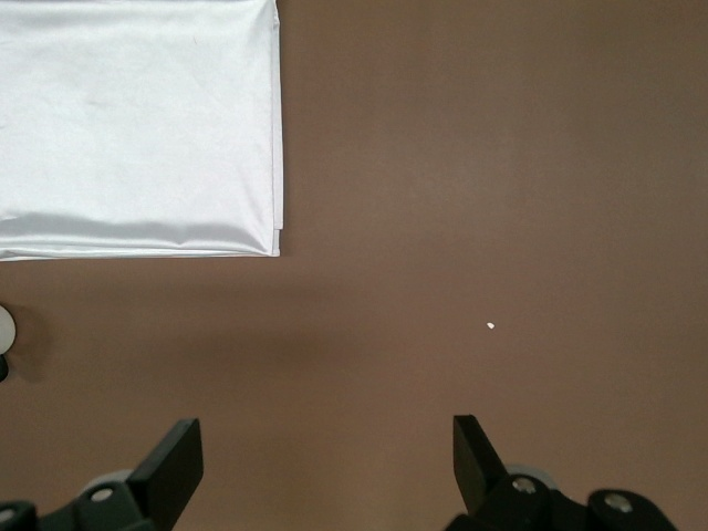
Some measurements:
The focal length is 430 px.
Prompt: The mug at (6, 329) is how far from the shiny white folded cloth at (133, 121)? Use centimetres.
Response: About 35.0 cm, straight-line.

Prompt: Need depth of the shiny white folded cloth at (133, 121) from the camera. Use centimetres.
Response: Roughly 59.1 cm.

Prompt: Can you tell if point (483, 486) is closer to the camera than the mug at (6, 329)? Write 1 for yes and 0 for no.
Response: 1

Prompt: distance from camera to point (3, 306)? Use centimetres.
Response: It's 61.4 cm away.

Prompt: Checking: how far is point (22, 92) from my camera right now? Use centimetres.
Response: About 58.8 cm.

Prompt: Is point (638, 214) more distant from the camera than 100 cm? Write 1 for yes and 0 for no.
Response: 0

